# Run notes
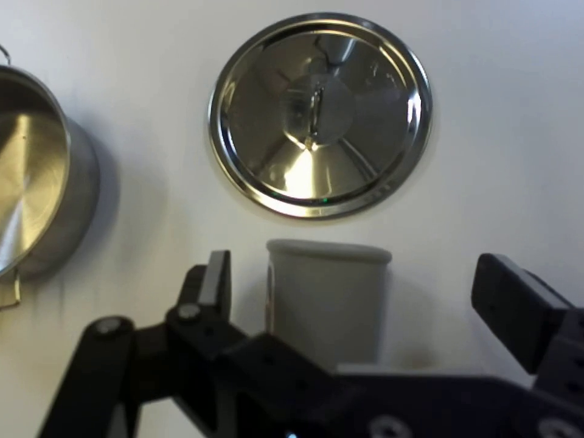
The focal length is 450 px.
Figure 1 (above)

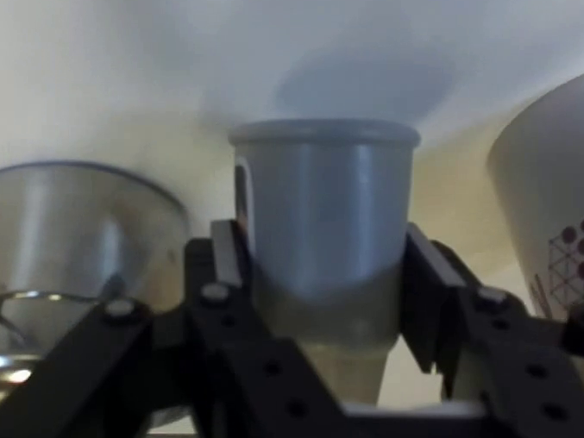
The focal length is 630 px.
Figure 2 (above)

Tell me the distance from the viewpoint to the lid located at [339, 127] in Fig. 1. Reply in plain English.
Its depth is about 20.1 cm.
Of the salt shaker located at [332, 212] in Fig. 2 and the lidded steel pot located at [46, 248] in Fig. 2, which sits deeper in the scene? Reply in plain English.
It would be the lidded steel pot.
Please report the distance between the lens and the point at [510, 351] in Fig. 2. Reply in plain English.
Around 10.9 cm.
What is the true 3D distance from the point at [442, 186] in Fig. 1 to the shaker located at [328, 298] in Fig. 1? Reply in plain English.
Around 7.8 cm.
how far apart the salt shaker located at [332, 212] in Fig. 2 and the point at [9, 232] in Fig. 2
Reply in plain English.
Close to 10.2 cm.
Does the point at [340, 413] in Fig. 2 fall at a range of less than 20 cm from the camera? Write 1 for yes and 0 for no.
1
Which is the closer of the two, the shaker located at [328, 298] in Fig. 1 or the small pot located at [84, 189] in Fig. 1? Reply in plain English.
Closer: the shaker
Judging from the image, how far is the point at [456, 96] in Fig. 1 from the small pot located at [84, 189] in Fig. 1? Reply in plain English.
approx 16.9 cm
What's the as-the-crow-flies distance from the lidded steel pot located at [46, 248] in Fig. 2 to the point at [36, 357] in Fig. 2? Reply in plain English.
My estimate is 3.5 cm.
